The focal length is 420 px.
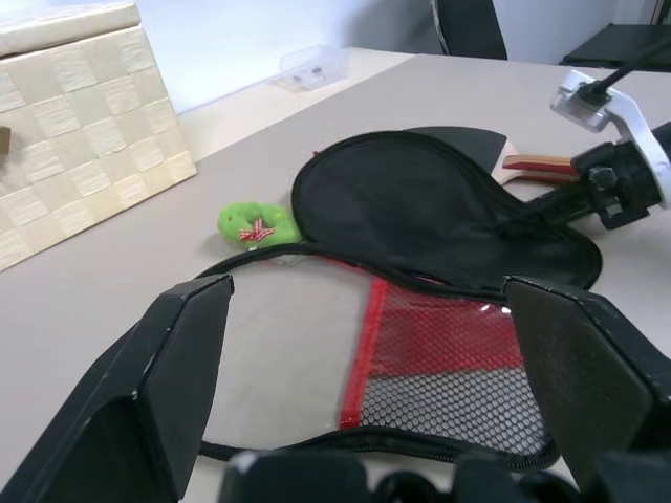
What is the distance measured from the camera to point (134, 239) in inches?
15.71

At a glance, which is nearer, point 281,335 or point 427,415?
point 427,415

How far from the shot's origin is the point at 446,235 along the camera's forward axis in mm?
335

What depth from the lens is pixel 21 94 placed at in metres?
0.337

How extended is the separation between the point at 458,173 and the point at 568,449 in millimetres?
353

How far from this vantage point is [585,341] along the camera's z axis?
7.1 centimetres

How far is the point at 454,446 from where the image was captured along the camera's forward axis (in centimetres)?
20.4

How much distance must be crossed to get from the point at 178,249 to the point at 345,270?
0.158 meters

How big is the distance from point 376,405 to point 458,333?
0.070m

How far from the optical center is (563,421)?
0.078 meters

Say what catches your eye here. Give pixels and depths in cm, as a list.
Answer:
- small green tag (255, 223): 36.6 cm
- wooden handle (537, 162): 39.5 cm

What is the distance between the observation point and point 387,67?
2.517 feet

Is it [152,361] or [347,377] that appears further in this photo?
[347,377]

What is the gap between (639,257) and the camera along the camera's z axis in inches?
11.59

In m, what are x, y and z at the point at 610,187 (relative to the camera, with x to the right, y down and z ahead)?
(0.185, -0.047, 0.274)

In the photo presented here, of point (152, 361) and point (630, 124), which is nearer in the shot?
point (152, 361)

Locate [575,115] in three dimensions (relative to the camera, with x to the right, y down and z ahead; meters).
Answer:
(0.158, -0.093, 0.269)

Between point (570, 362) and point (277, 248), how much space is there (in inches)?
11.15
